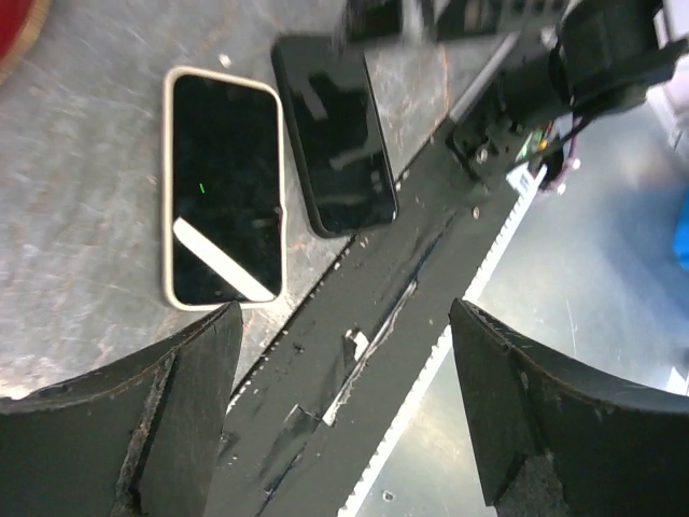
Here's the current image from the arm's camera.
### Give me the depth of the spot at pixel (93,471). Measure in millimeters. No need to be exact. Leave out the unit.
64

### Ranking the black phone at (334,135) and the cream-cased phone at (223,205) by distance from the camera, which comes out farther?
black phone

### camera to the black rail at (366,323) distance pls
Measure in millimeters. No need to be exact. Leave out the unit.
322

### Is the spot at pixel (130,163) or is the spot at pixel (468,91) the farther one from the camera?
spot at pixel (468,91)

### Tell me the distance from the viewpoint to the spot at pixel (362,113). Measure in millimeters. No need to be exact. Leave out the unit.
327

